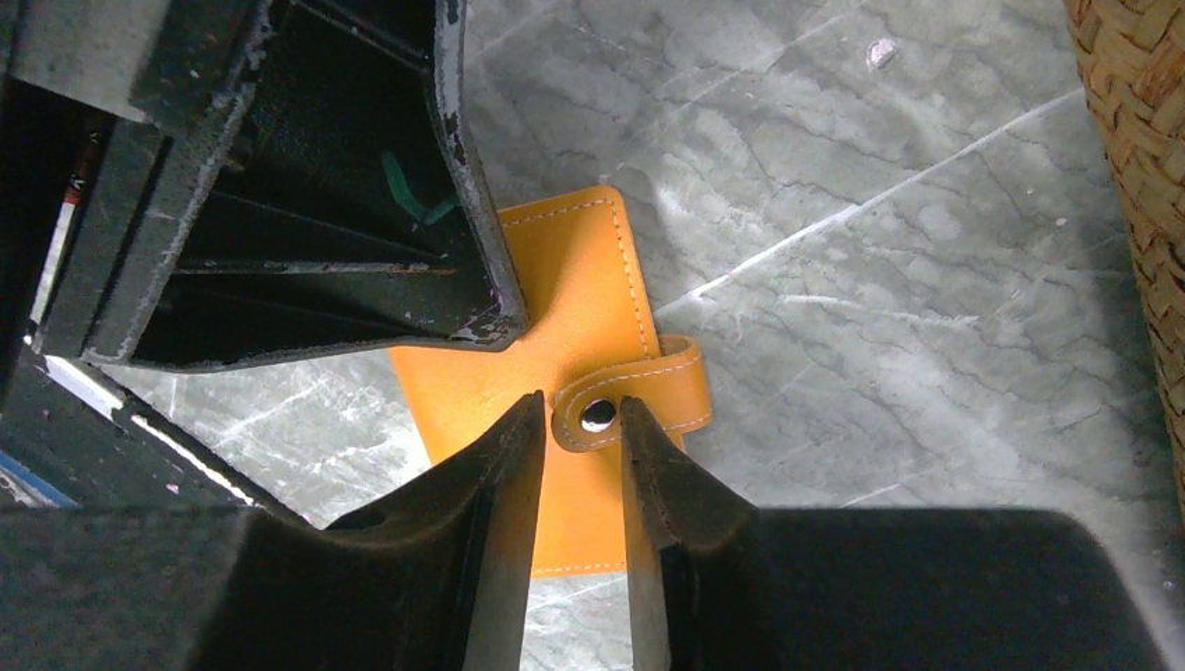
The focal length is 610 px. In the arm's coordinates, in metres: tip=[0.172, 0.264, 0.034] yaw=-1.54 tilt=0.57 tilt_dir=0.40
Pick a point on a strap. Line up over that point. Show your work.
Strap: at (664, 380)
Spot straight below the gripper: (582, 405)
Error right in the picture ≈ 0.019 m
Error up in the picture ≈ 0.006 m
Picture right, in the arm's axes = (cos(yaw), sin(yaw)) = (cos(-1.54), sin(-1.54)) = (0.031, -1.000)
Picture up, in the arm's axes = (-sin(yaw), cos(yaw)) = (1.000, 0.031)
Move = error right × picture right + error up × picture up = 0.019 × (0.031, -1.000) + 0.006 × (1.000, 0.031) = (0.007, -0.019) m
New position = tip + move = (0.172, 0.264) + (0.007, -0.019) = (0.179, 0.245) m
Distance to move = √(0.007² + (-0.019)²) = 0.02025 m
Lined up to begin with (within 0.02 m)? 0.02025 ≥ 0.02, so no
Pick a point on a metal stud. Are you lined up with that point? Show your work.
Metal stud: at (598, 415)
Spot straight below the gripper: (582, 405)
Error right in the picture ≈ 0.004 m
Error up in the picture ≈ -0.003 m
Picture right, in the arm's axes = (cos(yaw), sin(yaw)) = (cos(-1.54), sin(-1.54)) = (0.031, -1.000)
Picture up, in the arm's axes = (-sin(yaw), cos(yaw)) = (1.000, 0.031)
Move = error right × picture right + error up × picture up = 0.004 × (0.031, -1.000) + (-0.003) × (1.000, 0.031) = (-0.003, -0.004) m
New position = tip + move = (0.172, 0.264) + (-0.003, -0.004) = (0.169, 0.260) m
Distance to move = √((-0.003)² + (-0.004)²) = 0.005 m
Lined up (within 0.02 m)? 0.005 < 0.02, so yes
